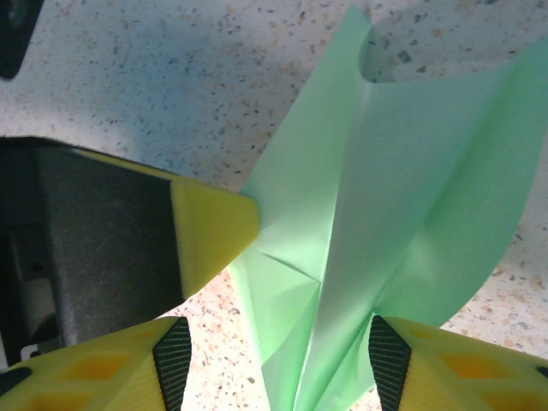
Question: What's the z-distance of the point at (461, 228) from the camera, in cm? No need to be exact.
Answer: 11

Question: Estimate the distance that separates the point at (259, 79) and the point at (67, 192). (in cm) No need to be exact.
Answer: 9

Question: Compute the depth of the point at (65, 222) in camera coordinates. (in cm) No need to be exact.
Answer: 8

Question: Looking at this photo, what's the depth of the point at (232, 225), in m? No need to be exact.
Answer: 0.11

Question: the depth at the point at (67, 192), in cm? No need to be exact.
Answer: 8

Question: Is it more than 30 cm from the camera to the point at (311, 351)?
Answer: No.

